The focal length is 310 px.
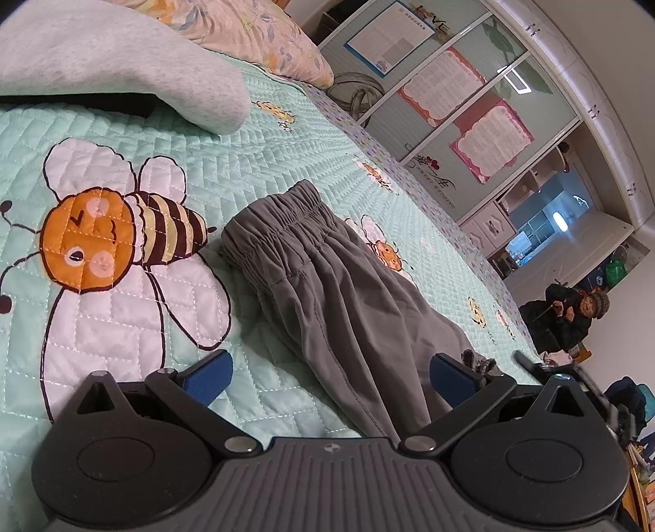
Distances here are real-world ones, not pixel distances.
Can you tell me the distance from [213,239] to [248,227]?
0.108 feet

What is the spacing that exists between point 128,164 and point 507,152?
2.626 m

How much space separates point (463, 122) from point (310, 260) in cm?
244.5

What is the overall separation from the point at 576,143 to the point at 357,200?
310.2cm

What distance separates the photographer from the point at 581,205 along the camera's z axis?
8.531 ft

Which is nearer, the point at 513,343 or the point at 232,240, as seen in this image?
the point at 232,240

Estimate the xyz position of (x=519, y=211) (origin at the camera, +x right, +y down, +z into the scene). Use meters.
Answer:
(1.992, -0.749, 2.751)

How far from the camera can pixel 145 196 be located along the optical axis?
0.155 metres

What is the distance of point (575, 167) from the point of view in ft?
7.500

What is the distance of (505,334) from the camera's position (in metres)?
0.732

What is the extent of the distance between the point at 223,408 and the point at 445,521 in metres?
0.109

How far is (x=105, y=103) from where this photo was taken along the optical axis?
0.164m

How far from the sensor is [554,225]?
2.838 m

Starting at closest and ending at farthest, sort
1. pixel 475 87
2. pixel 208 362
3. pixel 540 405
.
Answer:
1. pixel 540 405
2. pixel 208 362
3. pixel 475 87

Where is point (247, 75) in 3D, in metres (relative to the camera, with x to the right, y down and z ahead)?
(-0.180, -0.443, 0.532)

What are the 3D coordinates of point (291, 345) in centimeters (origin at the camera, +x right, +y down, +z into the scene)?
(-2.2, 3.5, 16.9)

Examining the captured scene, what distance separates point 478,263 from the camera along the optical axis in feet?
4.062

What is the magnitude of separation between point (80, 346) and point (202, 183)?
0.526 ft

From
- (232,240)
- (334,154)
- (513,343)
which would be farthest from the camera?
(513,343)

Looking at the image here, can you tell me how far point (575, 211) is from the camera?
2.661m

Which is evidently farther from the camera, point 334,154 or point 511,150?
point 511,150

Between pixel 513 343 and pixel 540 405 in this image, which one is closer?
pixel 540 405

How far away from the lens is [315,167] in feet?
1.394
